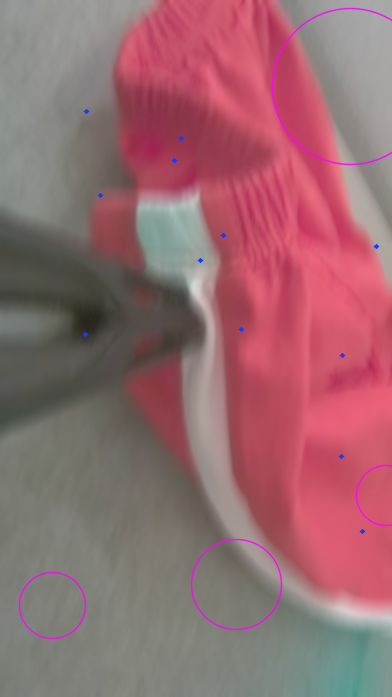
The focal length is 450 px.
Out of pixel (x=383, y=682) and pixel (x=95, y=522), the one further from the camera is pixel (x=383, y=682).
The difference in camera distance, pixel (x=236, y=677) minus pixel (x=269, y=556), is 2.7 cm.
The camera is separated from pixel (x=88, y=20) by 15.5 cm.
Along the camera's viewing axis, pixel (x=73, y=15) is 15.0 cm out.
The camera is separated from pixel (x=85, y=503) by 15.0 cm.
